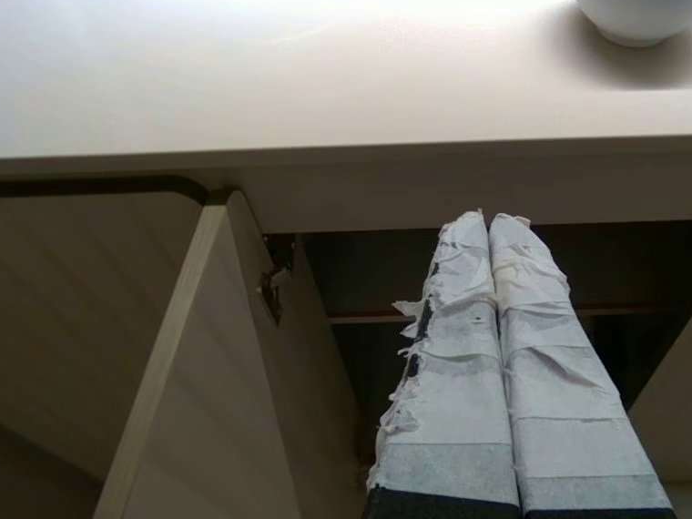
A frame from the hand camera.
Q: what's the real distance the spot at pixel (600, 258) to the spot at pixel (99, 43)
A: Around 606 mm, point to point.
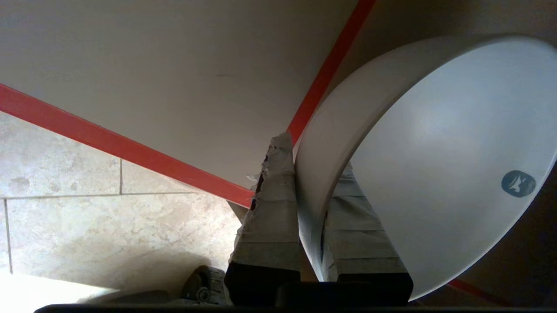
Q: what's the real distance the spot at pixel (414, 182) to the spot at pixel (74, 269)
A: Around 697 mm, point to point.
